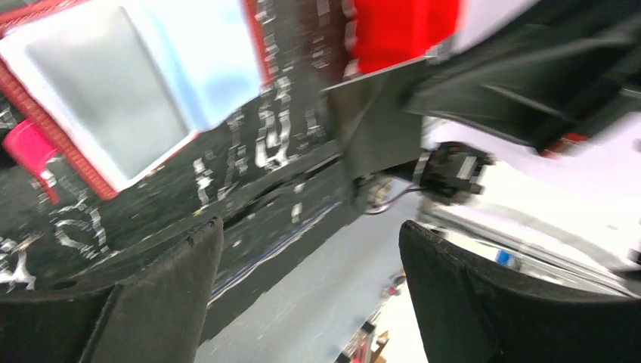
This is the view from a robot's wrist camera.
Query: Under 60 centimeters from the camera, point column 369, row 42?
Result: yes
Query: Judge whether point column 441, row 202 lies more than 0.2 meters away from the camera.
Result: yes
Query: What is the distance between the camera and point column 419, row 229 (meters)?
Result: approx. 0.123 meters
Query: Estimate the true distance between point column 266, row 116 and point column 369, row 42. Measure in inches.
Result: approx. 5.8 inches
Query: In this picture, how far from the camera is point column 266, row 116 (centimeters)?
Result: approx. 29.7 centimeters
